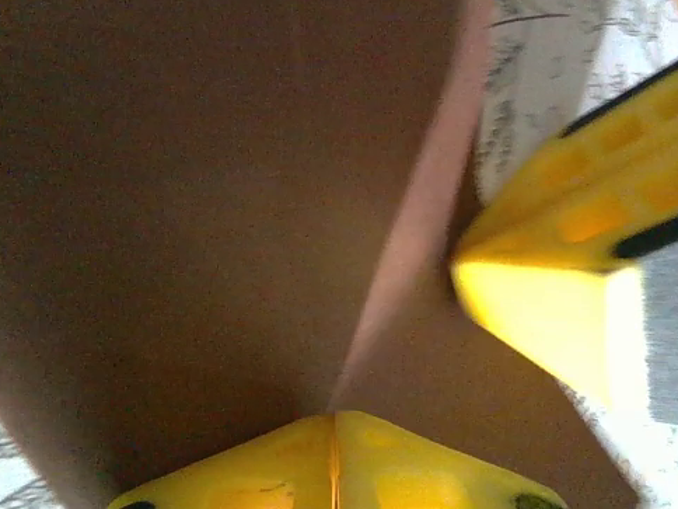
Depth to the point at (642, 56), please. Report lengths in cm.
16.1 cm
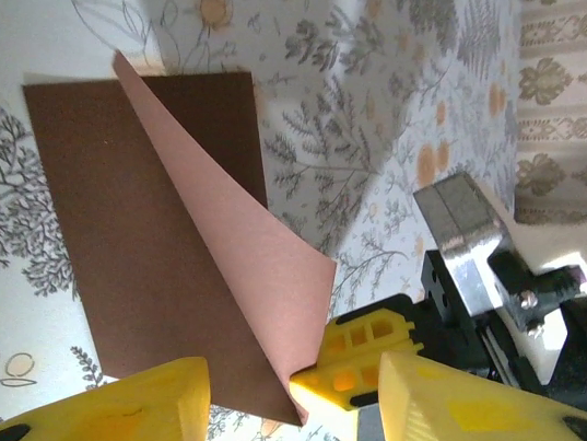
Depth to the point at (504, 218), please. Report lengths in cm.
14.6 cm
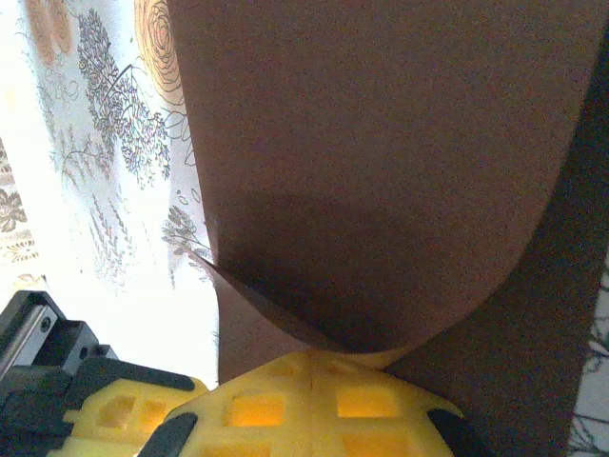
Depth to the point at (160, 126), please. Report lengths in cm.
12.2 cm
